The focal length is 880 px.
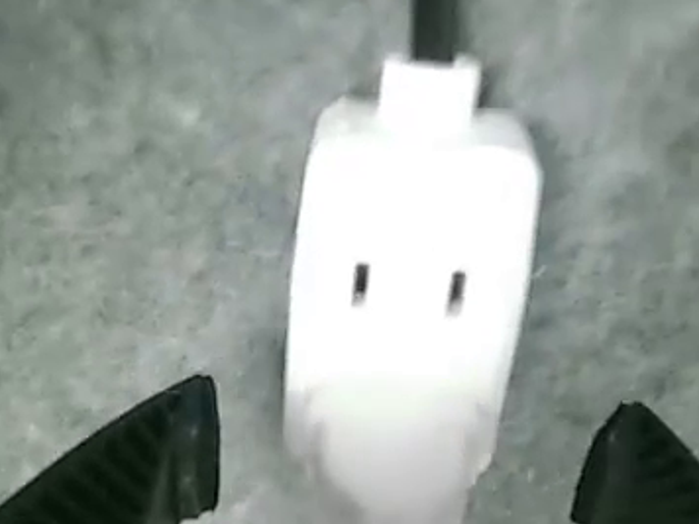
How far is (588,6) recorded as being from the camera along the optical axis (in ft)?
0.369

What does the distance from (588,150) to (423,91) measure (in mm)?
27

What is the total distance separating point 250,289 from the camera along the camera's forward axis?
0.134m

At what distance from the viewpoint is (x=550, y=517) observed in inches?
6.16

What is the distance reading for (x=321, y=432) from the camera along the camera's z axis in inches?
4.73

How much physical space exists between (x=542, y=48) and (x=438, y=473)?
57mm

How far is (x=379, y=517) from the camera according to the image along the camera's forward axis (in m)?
0.118

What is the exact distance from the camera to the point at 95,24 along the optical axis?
11.4 cm

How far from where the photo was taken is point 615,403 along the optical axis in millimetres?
144

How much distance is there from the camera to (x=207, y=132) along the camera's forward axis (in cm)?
12.1

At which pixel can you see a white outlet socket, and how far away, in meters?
(409,285), 0.112 meters

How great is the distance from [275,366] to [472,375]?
0.037 metres

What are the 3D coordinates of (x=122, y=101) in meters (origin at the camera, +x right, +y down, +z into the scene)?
(-0.031, -0.022, 0.119)

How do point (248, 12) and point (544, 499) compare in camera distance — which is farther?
point (544, 499)

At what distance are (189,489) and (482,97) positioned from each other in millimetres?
64

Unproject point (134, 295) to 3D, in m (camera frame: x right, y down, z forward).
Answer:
(-0.033, 0.005, 0.134)
